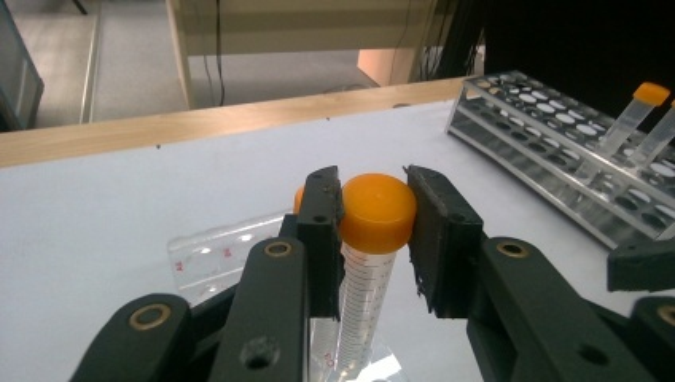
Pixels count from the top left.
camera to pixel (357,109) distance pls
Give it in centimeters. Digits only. 50.9
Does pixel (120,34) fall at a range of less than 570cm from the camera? Yes
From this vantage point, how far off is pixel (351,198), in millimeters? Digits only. 102
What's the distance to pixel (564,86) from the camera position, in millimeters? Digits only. 1082
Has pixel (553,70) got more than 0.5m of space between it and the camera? Yes
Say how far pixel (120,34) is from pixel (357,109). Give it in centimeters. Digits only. 261.8
